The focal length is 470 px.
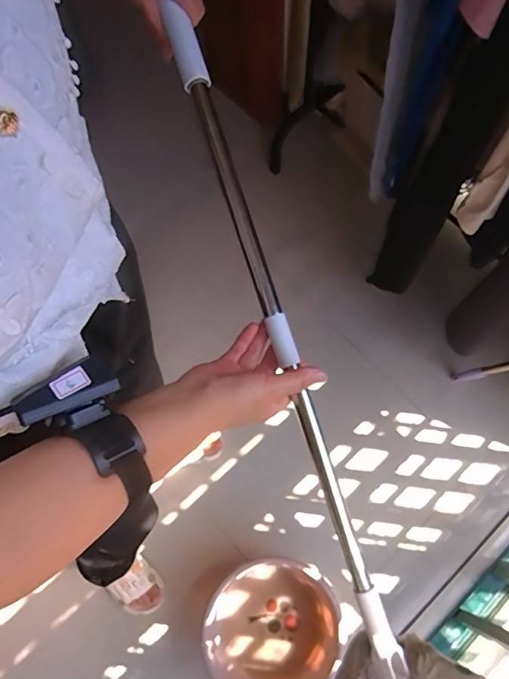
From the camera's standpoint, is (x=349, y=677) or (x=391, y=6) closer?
(x=349, y=677)

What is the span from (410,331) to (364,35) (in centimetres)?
76.8

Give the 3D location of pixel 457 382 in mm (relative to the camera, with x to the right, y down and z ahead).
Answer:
(589, 130, 1311)

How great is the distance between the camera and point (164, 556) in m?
1.106

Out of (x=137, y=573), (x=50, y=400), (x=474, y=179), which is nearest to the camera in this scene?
(x=50, y=400)

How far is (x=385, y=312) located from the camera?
56.13 inches

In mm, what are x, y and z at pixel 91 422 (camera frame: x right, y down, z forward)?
(-114, 61, 334)

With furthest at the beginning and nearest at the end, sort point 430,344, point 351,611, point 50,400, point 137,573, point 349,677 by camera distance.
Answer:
point 430,344 > point 137,573 > point 351,611 > point 349,677 > point 50,400

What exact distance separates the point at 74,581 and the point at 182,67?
3.635ft

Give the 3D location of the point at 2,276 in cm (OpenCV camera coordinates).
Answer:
(-10.4, -2.5, 20.4)

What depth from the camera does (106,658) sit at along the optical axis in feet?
3.444

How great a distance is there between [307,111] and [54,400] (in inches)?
54.14

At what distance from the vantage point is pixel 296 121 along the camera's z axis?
1.489 meters

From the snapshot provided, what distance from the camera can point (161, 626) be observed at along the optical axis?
1.048m

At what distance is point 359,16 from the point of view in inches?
44.79

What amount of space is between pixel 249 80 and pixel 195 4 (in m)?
1.087

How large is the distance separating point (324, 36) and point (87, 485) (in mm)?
1346

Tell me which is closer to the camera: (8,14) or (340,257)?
(8,14)

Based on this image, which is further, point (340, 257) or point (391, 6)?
point (340, 257)

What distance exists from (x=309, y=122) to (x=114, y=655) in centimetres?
152.1

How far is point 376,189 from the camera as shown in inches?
44.16

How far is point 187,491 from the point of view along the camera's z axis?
1.184 m

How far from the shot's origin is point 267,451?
1.216 metres
